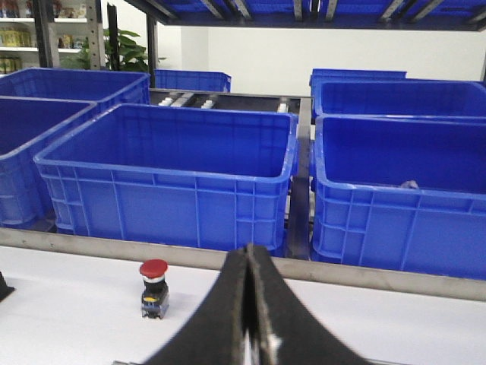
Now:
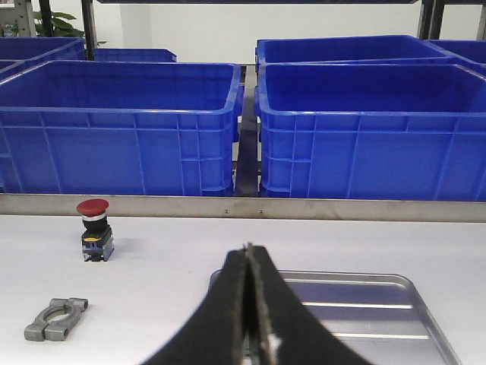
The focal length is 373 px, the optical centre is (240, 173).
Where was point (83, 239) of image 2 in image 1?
[143, 299]
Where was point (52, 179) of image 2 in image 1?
[117, 226]
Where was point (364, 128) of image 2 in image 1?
[424, 205]
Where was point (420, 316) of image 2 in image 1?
out of view
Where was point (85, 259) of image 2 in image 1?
[143, 315]
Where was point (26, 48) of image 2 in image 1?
[97, 83]
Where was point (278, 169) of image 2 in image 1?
[330, 235]
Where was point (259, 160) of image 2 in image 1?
[311, 214]
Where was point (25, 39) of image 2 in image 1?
[97, 72]
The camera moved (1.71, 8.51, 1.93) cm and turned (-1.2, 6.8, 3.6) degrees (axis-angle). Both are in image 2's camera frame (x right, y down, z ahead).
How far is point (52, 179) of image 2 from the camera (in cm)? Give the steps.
Match in image 1: (117, 226)
Lens distortion: small
Without the rotation = (117, 226) rotated by (1.2, -6.8, -3.6) degrees = (70, 230)
Disparity in y = 230 - 179 = 51 px
Pixels from centre = 230 - 173 = 57 px
Depth = (focal length * move down - pixels from centre * move ahead) / disparity = (373 * 8.51 - 57 * 1.93) / 51 = (3174.23 - 110.01) / 51 = 3064.22 / 51 = 60.1 cm
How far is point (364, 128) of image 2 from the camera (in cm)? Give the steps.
Match in image 1: (424, 205)
Lens distortion: small
Without the rotation = (424, 205) rotated by (1.2, -6.8, -3.6) degrees = (373, 186)
Disparity in y = 186 - 128 = 58 px
Pixels from centre = 186 - 173 = 13 px
Depth = (focal length * move down - pixels from centre * move ahead) / disparity = (373 * 8.51 - 13 * 1.93) / 58 = (3174.23 - 25.09) / 58 = 3149.14 / 58 = 54.3 cm
